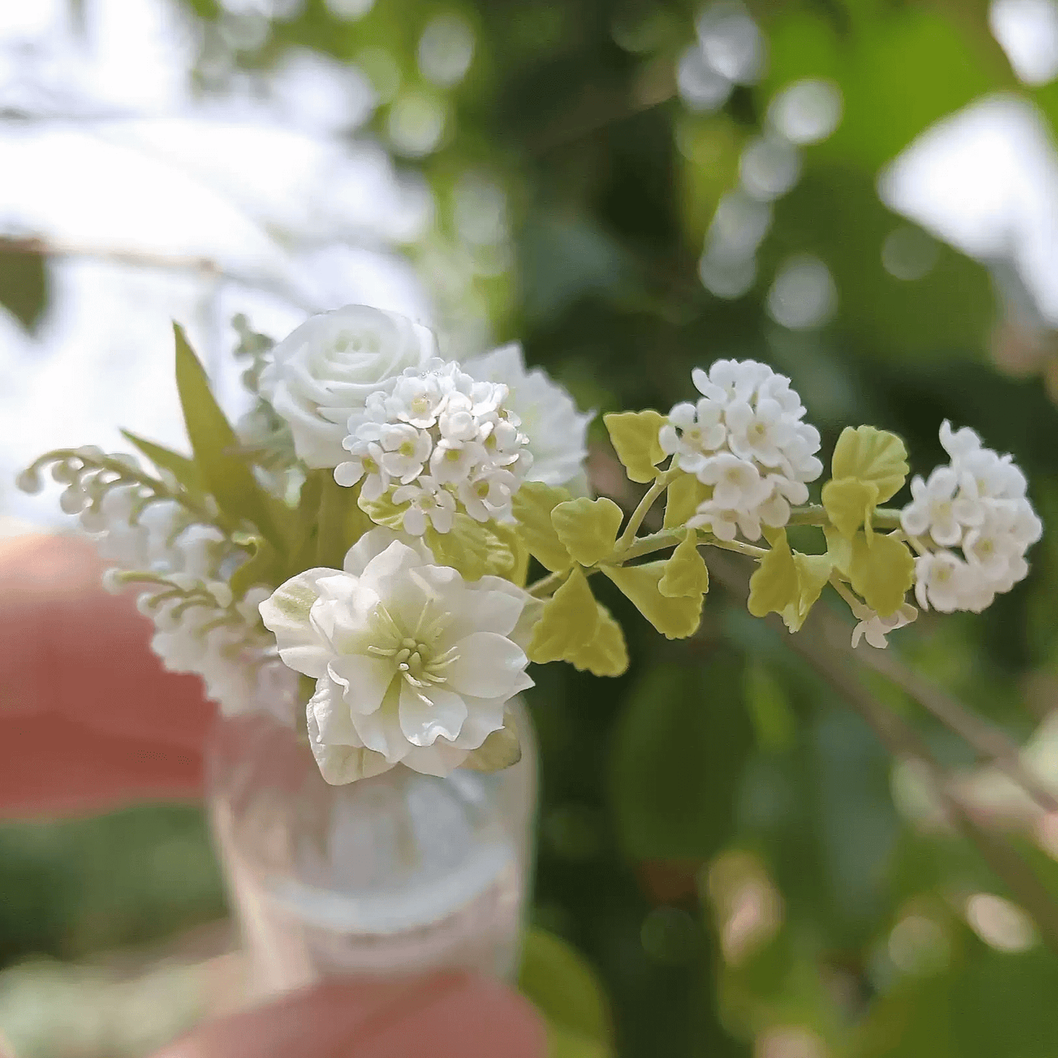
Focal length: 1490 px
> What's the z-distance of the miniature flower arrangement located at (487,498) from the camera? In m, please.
0.068
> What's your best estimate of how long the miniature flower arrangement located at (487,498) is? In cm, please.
4.8
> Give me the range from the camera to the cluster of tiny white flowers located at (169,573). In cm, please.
8.2
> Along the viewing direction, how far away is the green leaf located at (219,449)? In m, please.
0.083
